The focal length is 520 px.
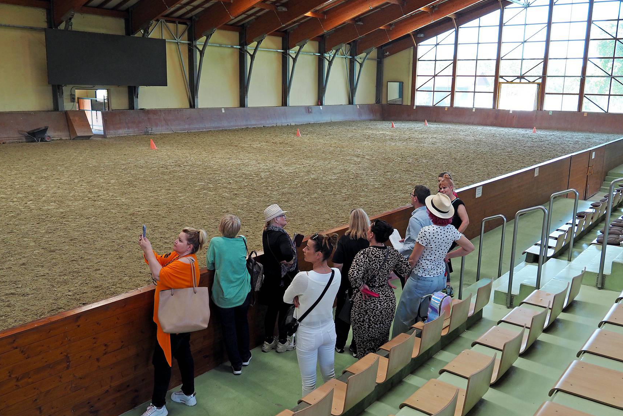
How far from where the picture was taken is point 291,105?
73.9 ft

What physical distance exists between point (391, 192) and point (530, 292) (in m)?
3.78

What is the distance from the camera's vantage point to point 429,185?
910 cm

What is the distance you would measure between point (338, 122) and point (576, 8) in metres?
10.8

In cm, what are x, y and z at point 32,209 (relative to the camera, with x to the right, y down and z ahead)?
(-359, 1, 687)

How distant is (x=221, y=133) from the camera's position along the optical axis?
57.5ft

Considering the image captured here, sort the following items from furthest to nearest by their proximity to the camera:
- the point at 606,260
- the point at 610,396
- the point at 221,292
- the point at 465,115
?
the point at 465,115 → the point at 606,260 → the point at 221,292 → the point at 610,396

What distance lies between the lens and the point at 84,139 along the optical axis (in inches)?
571

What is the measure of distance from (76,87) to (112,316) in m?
13.9

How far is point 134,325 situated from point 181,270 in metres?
0.55

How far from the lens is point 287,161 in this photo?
11460mm

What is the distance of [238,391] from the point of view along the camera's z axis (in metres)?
3.91

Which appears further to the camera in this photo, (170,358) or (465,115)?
(465,115)

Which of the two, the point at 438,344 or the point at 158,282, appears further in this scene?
the point at 438,344

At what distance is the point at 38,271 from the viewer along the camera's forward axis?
15.6ft

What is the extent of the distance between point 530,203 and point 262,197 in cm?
511

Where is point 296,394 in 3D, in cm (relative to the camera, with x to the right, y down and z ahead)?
(-11, 137, 386)

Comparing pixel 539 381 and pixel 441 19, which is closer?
pixel 539 381

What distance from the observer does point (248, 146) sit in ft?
45.6

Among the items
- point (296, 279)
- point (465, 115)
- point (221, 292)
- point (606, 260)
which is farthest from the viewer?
point (465, 115)

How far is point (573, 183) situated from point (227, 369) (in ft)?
32.8

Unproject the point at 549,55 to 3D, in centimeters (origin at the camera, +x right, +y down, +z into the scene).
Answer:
(1019, -650, 2219)

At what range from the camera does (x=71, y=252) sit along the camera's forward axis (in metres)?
5.26
